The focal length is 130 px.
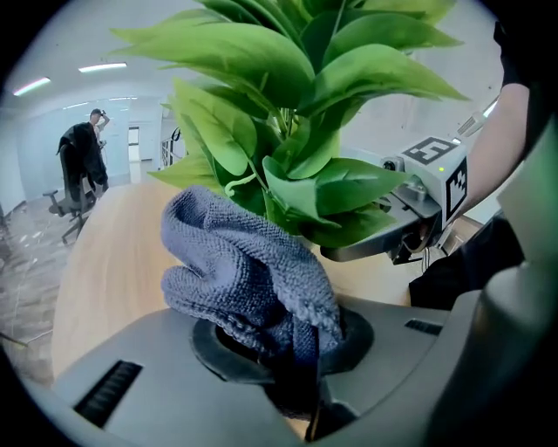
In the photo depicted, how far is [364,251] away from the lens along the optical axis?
0.104m
